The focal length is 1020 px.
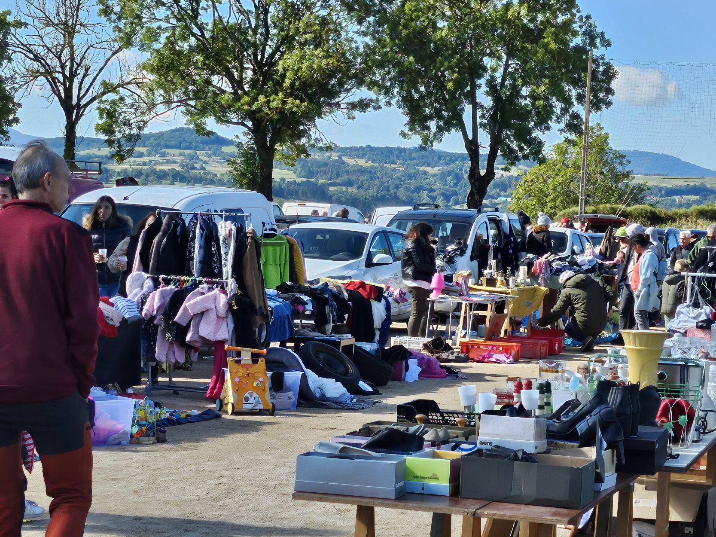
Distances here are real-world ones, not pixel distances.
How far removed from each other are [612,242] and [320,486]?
20901mm

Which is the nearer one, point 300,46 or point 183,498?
point 183,498

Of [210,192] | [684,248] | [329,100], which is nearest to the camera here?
[210,192]

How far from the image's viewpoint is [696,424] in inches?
200

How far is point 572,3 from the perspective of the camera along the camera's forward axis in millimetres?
41051

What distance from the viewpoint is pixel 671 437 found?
487cm

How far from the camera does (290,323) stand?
1132 cm

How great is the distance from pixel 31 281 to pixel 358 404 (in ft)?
22.3

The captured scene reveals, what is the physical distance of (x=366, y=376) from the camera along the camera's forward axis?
12002 millimetres

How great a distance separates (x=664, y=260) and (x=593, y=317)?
262 centimetres

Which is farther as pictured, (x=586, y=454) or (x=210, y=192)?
(x=210, y=192)

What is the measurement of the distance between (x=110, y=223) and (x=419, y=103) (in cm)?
3062

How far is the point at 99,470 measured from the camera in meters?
7.49

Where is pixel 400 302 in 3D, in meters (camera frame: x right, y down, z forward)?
(0.68, 0.55, 16.38)

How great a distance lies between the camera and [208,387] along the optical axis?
1091 cm

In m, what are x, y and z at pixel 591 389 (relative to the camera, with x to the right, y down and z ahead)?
(1.13, 0.58, 4.92)

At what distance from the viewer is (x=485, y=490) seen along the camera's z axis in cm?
362

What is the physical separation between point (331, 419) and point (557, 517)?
6527mm

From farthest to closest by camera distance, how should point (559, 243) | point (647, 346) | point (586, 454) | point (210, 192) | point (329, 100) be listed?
point (329, 100) > point (559, 243) > point (210, 192) > point (647, 346) > point (586, 454)

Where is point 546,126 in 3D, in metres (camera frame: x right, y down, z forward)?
(7.72, -5.85, 41.66)

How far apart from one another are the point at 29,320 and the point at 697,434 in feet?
10.6

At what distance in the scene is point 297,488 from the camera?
3779 millimetres

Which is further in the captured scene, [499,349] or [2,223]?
[499,349]
